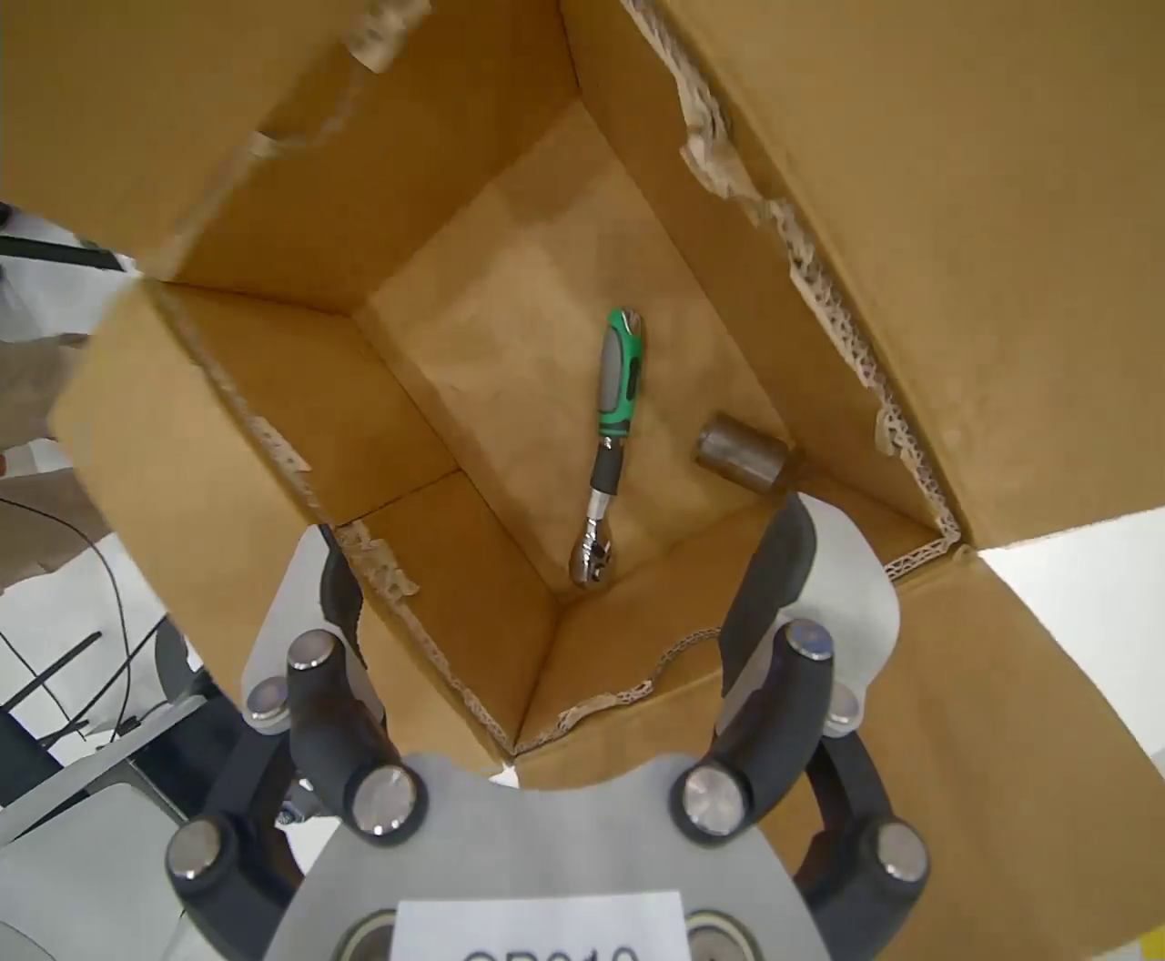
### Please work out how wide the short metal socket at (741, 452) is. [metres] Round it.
about 0.04 metres

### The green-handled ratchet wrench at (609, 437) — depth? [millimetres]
about 307 millimetres

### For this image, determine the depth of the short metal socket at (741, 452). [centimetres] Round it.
about 28 centimetres

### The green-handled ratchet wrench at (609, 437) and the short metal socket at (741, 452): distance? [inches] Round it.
about 3 inches

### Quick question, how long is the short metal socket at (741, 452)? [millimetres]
about 56 millimetres

